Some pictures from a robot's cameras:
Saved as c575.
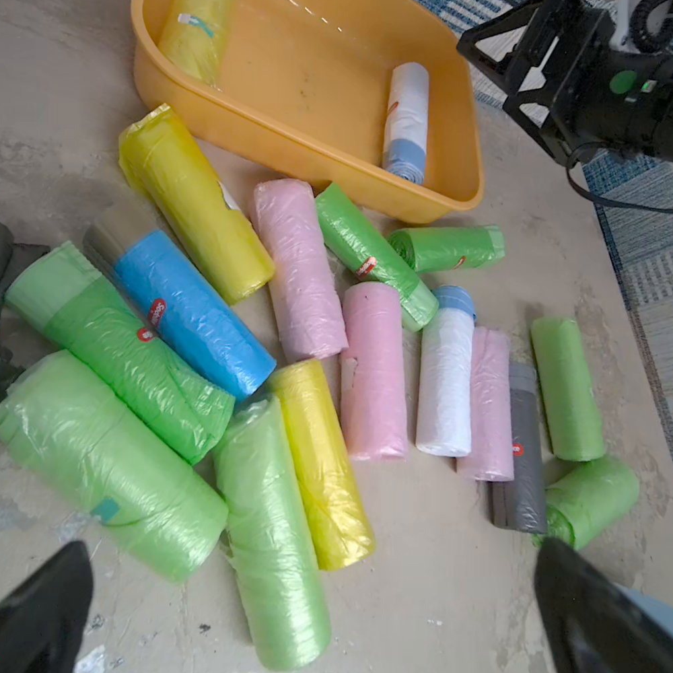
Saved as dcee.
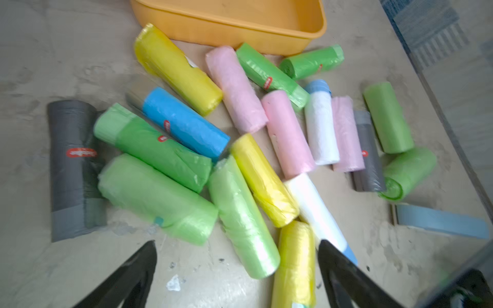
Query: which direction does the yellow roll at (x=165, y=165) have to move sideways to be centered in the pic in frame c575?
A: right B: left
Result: A: right
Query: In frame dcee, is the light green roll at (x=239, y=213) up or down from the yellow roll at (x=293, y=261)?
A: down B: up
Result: B: up
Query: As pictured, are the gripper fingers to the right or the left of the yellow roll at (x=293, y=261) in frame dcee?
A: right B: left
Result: B: left
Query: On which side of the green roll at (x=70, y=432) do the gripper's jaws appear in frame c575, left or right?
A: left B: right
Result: B: right
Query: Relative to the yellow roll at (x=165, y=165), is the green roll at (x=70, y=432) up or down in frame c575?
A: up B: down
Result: B: down
